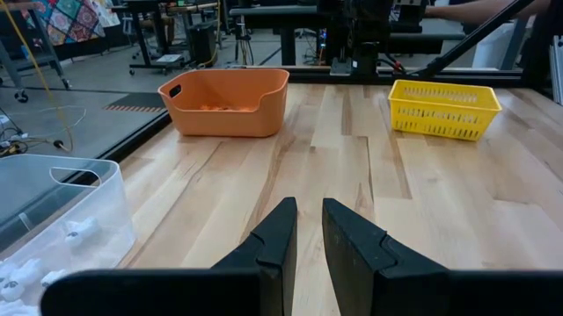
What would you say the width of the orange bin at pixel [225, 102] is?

18.9 cm.

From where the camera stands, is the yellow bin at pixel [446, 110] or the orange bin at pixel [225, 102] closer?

The yellow bin.

